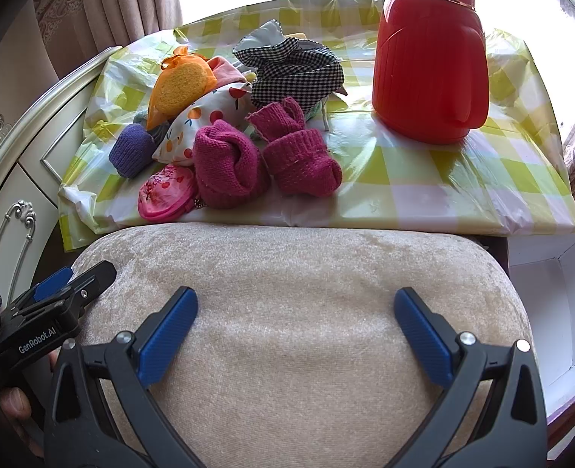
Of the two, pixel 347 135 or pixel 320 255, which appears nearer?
pixel 320 255

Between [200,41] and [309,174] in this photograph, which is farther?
[200,41]

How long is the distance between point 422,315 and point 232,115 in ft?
0.775

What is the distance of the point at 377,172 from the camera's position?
19.7 centimetres

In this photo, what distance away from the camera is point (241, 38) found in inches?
17.33

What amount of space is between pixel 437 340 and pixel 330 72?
0.224 m

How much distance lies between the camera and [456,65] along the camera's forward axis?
4.72 inches

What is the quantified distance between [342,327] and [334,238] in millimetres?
60

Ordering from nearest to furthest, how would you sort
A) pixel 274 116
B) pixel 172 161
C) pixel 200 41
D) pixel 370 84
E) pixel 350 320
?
1. pixel 350 320
2. pixel 274 116
3. pixel 172 161
4. pixel 370 84
5. pixel 200 41

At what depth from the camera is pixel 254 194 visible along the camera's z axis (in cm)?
19.2

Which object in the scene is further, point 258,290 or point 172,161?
point 172,161

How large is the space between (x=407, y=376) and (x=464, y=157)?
235 millimetres

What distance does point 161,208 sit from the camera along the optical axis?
0.198 m

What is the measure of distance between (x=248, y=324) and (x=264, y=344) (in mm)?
14

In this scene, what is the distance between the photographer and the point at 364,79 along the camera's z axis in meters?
0.318

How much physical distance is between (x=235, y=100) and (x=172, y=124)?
0.256 ft

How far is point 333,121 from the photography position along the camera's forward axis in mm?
251

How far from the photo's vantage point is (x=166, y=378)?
8.5cm

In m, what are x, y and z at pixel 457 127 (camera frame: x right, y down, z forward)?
(0.176, -0.108, 0.174)

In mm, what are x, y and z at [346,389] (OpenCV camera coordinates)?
(24, 66, 80)

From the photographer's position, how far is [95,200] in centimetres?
26.1

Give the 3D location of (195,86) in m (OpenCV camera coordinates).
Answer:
(-0.112, -0.173, 0.218)

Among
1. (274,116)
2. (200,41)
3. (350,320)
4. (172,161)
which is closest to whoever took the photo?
(350,320)
